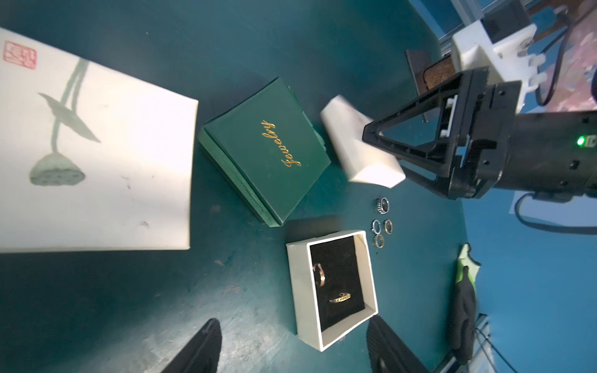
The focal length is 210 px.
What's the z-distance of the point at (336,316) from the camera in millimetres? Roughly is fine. about 200 mm
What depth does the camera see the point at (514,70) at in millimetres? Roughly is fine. about 164 mm
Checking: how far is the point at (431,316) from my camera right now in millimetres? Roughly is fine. about 357 mm
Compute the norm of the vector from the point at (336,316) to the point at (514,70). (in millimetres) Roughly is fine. about 244 mm
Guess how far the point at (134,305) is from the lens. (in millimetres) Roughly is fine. about 128 mm
